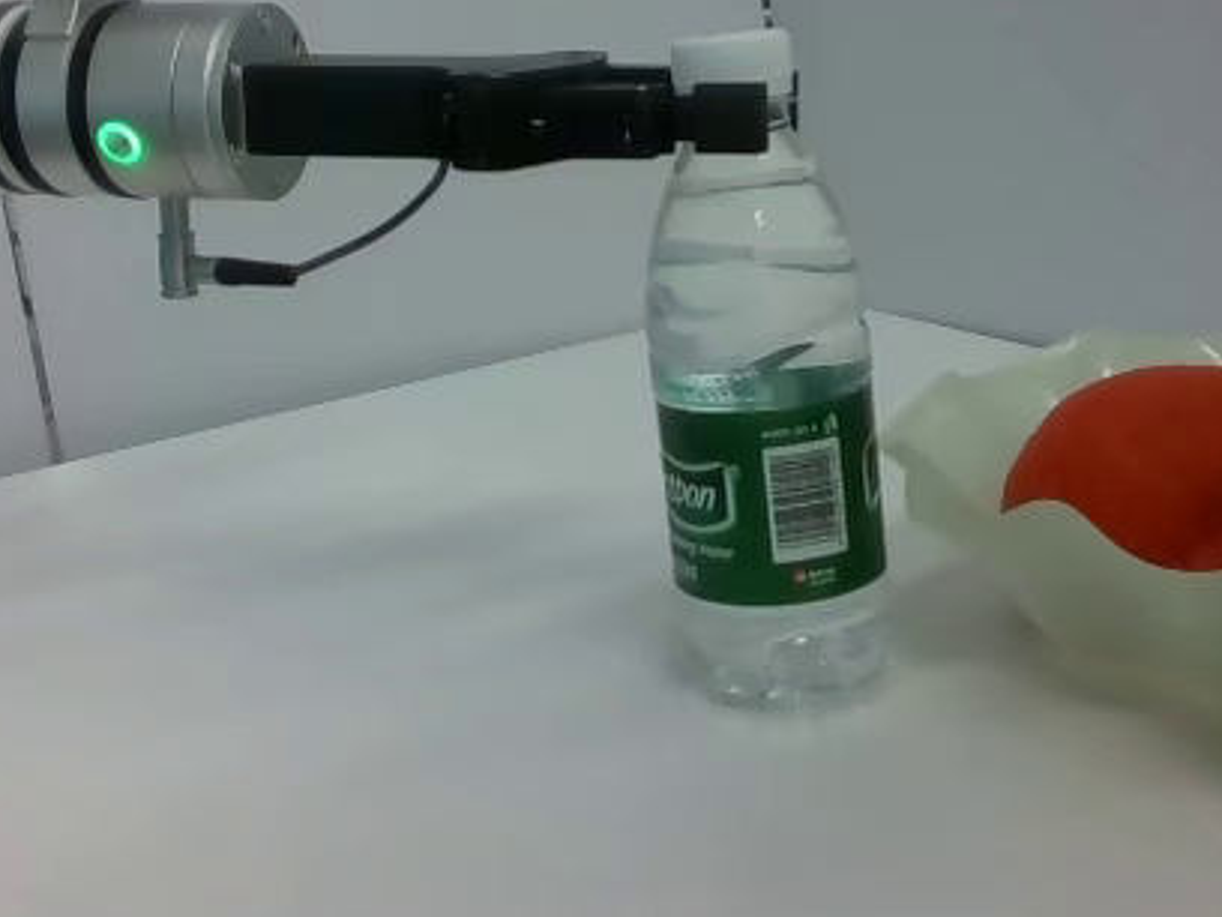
In the real world, how wide is the bottle seen at (753, 310)? Report lengths in centimetres.
In reality, the bottle seen at (753, 310) is 5.8 centimetres wide.
Work out how long the bottle seen at (753, 310) is. Report lengths in centimetres.
The maximum extent of the bottle seen at (753, 310) is roughly 17.8 centimetres.
